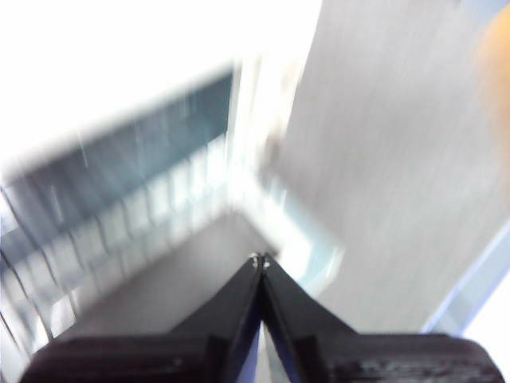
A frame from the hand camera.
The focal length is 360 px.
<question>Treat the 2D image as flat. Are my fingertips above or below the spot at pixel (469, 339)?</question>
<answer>above</answer>
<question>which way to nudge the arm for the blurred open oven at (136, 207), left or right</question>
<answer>left</answer>
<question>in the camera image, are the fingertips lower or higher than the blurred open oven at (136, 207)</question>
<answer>lower</answer>
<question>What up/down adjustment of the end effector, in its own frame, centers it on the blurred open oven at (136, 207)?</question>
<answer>down by 6.4cm</answer>
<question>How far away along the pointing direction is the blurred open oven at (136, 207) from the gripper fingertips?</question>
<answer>~21.2cm</answer>
